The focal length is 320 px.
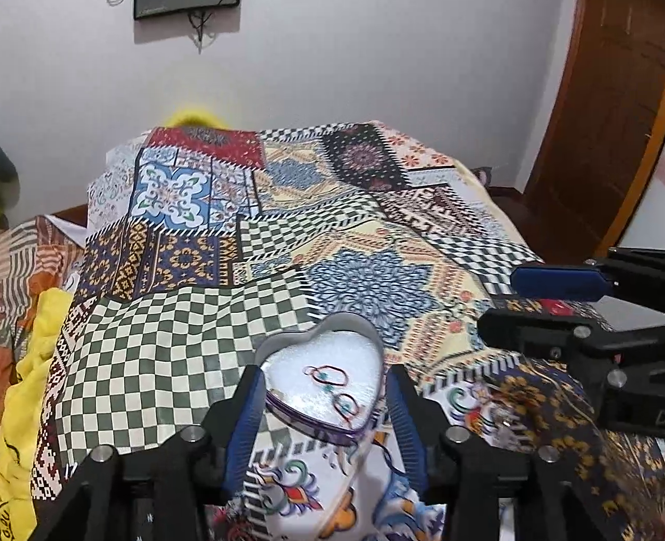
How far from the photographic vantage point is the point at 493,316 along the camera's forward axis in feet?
0.430

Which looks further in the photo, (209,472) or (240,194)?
(240,194)

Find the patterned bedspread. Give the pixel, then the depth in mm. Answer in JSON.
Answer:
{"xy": [179, 353], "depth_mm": 247}

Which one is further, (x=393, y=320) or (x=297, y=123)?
(x=297, y=123)

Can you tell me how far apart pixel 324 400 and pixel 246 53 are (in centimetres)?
129.6

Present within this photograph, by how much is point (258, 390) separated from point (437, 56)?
1667 millimetres

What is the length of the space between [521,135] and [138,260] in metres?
2.228

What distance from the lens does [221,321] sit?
281 mm

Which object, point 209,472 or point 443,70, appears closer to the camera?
point 209,472

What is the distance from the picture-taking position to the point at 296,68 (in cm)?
113.2

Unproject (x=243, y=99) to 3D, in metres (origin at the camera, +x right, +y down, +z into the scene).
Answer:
(-0.360, -0.715, 1.150)

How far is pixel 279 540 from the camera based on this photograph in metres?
0.146

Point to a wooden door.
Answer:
(605, 114)

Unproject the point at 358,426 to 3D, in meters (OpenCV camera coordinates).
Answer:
(0.017, 0.101, 0.190)

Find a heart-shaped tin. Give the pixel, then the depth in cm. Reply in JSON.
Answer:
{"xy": [325, 369], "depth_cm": 23.3}

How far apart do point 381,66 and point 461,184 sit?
94.0cm

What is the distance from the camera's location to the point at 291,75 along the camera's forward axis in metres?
1.148

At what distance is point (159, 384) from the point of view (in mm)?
219

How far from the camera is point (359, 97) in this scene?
1.309m

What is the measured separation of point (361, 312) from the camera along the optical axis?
294 millimetres
